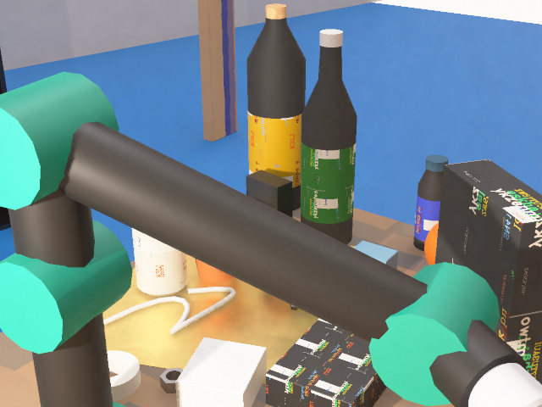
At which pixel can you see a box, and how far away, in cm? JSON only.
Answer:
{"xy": [222, 375], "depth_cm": 80.5}

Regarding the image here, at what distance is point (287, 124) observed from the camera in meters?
1.173

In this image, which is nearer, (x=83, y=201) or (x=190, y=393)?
(x=83, y=201)

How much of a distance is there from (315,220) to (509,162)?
6.811 ft

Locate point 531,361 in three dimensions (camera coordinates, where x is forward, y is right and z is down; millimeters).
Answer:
(810, 267, 162)

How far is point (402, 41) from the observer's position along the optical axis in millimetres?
4730

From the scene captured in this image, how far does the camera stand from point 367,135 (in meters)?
3.278

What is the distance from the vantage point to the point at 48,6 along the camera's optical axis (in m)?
4.260

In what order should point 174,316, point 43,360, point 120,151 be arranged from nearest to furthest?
point 120,151 < point 43,360 < point 174,316

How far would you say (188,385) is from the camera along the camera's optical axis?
79.3 cm

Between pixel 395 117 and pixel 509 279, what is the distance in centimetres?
276.9

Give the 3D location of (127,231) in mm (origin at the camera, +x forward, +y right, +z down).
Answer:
(2503, -455, 87)

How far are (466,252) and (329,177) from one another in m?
0.282

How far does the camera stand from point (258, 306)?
3.243 feet

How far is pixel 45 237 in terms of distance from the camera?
0.609 meters

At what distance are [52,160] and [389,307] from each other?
27.5 cm

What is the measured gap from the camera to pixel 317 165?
1.074 metres

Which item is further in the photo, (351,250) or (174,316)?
(174,316)
